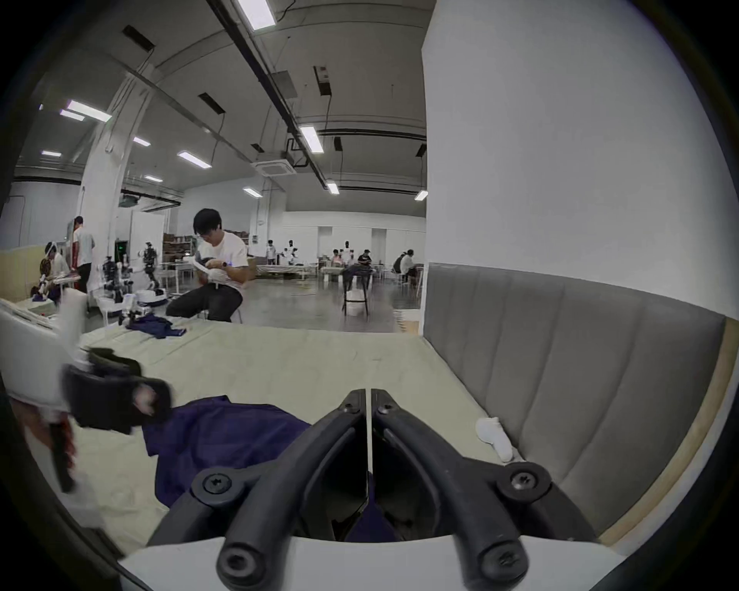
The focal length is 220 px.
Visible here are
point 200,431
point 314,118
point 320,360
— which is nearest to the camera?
point 200,431

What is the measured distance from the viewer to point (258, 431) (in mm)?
330

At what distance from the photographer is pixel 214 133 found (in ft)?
12.54

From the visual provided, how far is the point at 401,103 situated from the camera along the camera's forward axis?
4.16m

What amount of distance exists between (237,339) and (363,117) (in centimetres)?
617.2

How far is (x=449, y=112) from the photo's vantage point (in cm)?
90.7

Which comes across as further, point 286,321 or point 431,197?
point 286,321

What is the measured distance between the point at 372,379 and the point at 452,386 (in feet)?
0.86

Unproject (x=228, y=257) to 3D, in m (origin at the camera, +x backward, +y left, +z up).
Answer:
(-1.353, 1.015, 0.282)

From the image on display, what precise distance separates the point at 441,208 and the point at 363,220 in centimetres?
675.3

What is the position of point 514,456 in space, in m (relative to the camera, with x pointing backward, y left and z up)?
(-0.316, -0.310, -0.341)

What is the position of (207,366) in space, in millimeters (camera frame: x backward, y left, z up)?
(-598, 559, -242)

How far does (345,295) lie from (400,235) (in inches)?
196.62

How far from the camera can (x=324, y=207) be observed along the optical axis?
741.0cm

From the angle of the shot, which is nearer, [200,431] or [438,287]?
[200,431]

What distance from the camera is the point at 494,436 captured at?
0.37m

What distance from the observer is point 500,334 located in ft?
1.53

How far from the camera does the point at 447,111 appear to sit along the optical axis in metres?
0.94

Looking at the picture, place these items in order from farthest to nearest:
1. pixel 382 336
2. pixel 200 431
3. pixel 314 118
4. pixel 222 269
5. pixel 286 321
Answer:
1. pixel 314 118
2. pixel 286 321
3. pixel 222 269
4. pixel 382 336
5. pixel 200 431

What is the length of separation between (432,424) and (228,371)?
25.00 inches

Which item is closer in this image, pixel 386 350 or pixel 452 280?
pixel 452 280

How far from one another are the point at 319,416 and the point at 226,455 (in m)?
0.25

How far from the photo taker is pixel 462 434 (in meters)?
0.42
